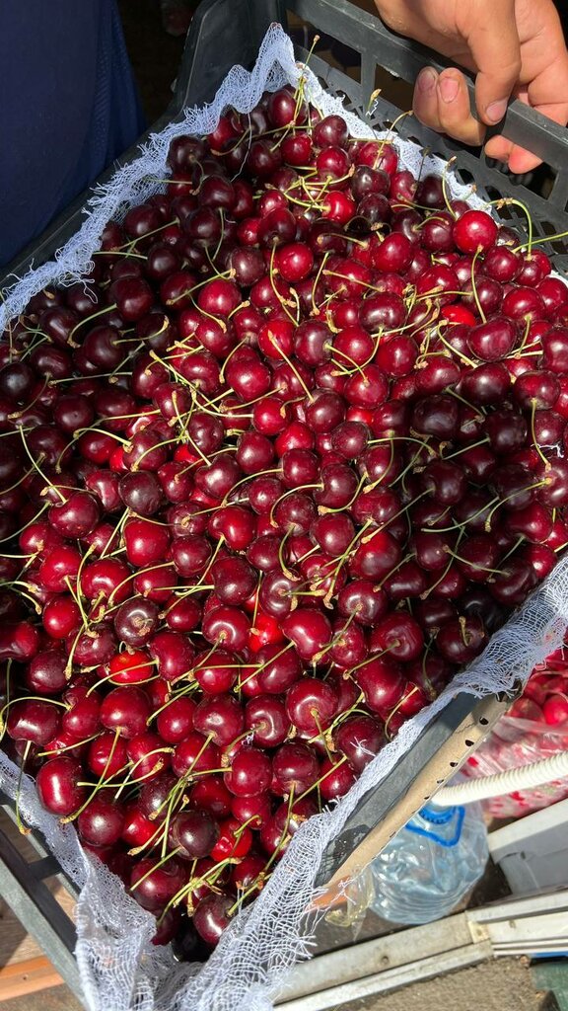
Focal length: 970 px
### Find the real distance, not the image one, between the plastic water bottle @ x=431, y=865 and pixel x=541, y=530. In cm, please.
43.6

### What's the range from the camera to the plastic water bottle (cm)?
97.9

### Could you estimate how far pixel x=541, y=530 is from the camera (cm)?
71.6

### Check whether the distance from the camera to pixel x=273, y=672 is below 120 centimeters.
Yes

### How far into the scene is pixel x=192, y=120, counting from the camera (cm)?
92.5

